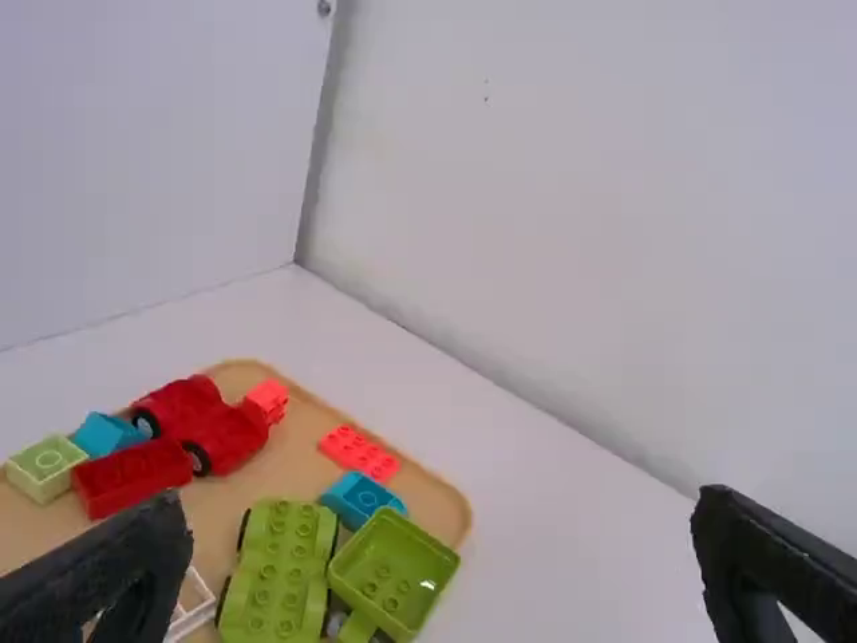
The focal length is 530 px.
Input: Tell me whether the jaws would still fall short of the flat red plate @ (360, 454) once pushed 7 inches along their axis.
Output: yes
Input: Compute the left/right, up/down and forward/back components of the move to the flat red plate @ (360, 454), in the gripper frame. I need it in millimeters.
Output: Move 67 millimeters left, 216 millimeters down and 275 millimeters forward.
